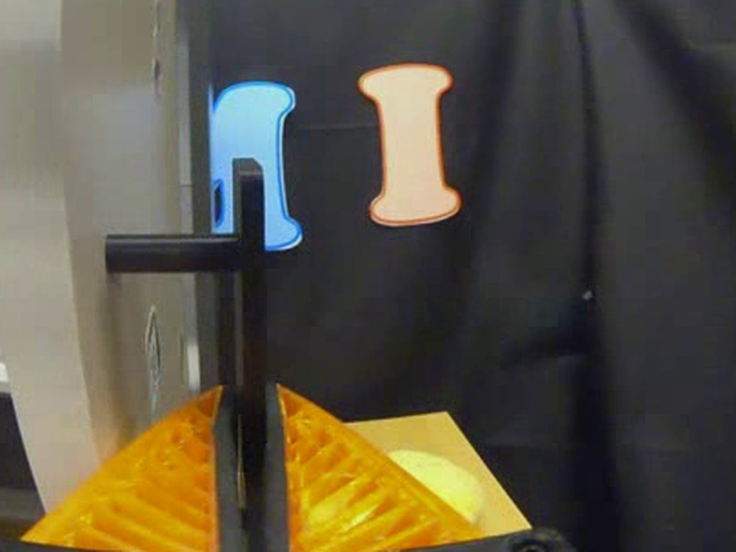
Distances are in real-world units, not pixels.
Please give distance of the point at <353, 173> from the point at <558, 320>. Answer: 19.2 cm
Nearer to camera: the point at <126, 525>, or the point at <542, 514>? Answer: the point at <126, 525>
How far back from the lens is the point at <644, 22>? Answer: 31.4 cm
